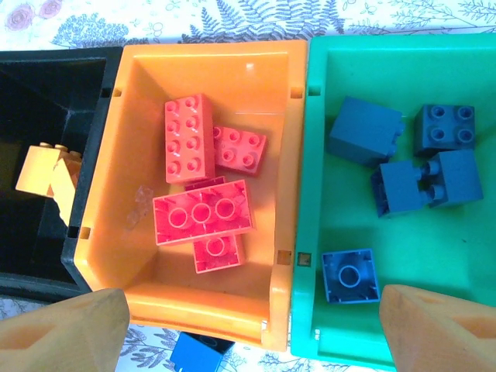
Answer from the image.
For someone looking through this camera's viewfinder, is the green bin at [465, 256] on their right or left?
right
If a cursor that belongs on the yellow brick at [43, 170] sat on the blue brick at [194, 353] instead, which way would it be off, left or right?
right
